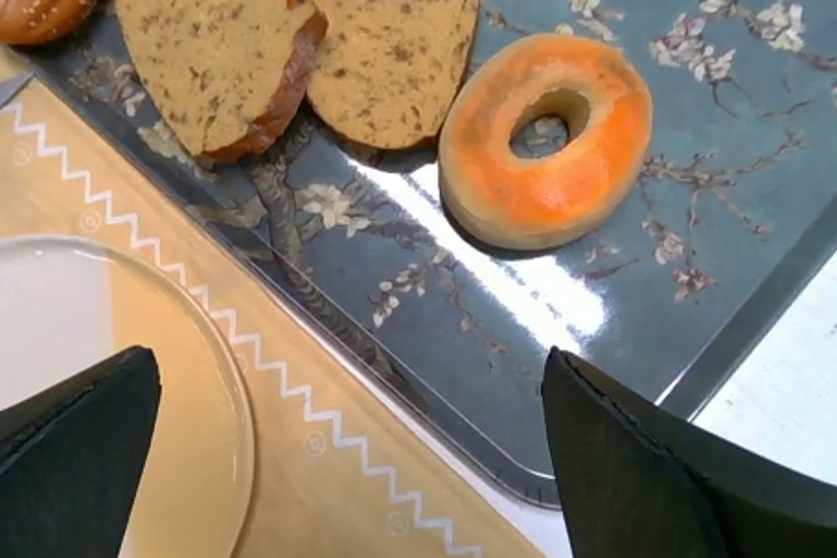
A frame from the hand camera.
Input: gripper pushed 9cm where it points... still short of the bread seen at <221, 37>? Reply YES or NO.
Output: YES
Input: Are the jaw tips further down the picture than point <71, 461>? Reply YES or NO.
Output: NO
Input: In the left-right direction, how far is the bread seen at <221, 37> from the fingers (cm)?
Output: left: 6.4
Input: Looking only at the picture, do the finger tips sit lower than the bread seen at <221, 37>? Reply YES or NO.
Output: YES
